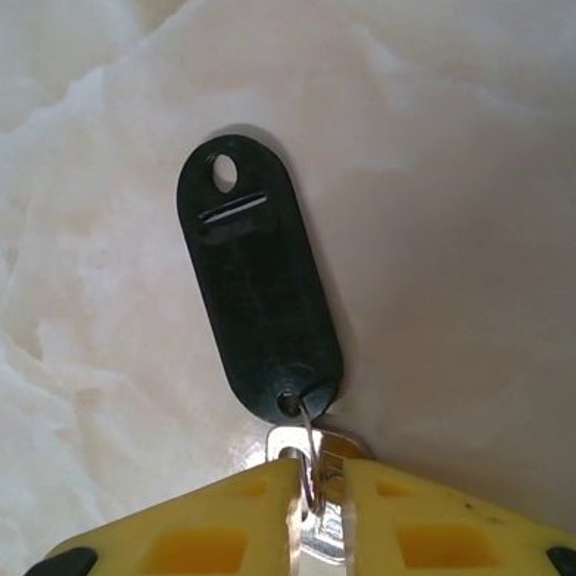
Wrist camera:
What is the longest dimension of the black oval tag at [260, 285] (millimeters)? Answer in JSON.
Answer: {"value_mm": 48}
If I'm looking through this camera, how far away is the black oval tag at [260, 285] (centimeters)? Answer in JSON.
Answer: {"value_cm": 9.5}
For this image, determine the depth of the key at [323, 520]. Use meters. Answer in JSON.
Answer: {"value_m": 0.098}
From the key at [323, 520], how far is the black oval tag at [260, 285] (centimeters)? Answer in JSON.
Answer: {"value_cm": 4.2}
